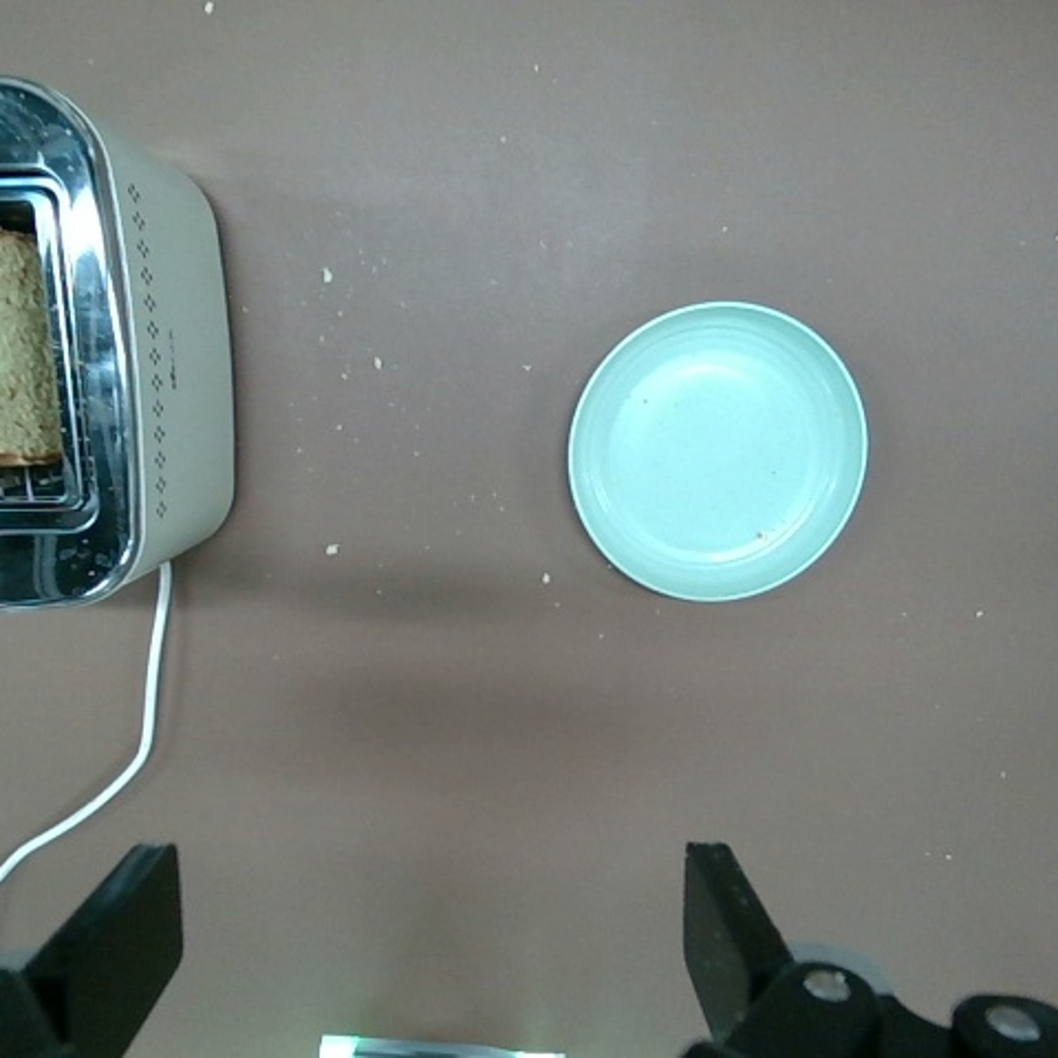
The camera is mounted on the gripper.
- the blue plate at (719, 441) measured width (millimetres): 197
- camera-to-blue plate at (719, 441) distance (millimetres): 577
